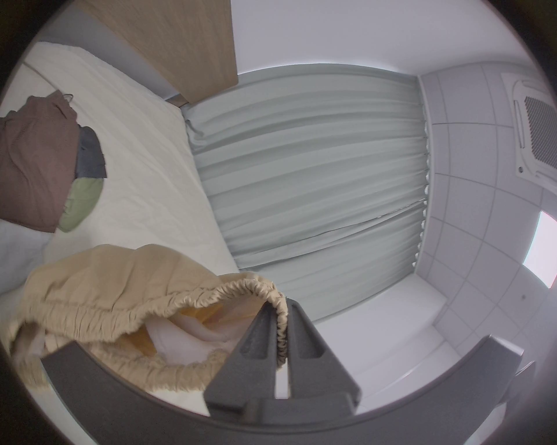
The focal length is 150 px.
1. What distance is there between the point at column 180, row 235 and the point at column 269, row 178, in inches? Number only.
31.5
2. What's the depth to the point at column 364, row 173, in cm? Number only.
126.5
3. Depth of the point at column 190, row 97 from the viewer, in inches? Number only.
29.6
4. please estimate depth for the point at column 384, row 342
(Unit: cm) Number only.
138.4
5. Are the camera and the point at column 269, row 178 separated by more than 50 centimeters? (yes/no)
yes
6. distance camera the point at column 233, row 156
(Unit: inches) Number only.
42.3
